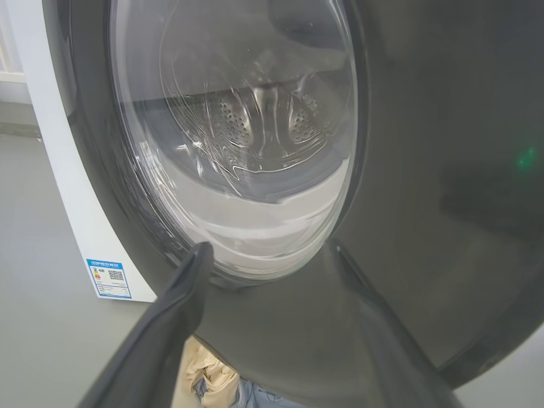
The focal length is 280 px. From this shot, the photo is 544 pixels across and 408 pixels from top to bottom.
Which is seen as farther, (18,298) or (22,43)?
(18,298)

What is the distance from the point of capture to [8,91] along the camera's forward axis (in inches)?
40.97

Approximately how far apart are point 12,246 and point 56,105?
1.726 feet

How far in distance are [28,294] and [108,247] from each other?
0.852ft

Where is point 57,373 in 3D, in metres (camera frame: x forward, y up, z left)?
(0.454, -0.282, 0.355)

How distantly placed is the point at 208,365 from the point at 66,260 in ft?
1.534

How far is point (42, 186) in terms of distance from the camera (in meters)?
0.879

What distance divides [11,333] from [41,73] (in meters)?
0.469

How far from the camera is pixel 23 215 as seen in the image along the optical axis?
29.77 inches

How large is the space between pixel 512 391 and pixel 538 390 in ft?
0.216

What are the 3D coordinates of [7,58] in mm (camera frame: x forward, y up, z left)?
(944, 524, 951)

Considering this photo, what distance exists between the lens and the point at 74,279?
0.611 m

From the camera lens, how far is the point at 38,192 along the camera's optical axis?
0.846 metres

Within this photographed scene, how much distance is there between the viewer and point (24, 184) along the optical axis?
86.2 centimetres

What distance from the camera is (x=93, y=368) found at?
1.543ft

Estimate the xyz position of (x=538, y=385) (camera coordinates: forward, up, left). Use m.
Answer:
(0.536, -0.375, -0.548)

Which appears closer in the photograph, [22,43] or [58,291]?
[22,43]

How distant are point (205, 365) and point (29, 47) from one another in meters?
0.474

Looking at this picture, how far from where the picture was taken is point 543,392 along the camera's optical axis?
523mm

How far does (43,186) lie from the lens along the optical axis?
879 mm
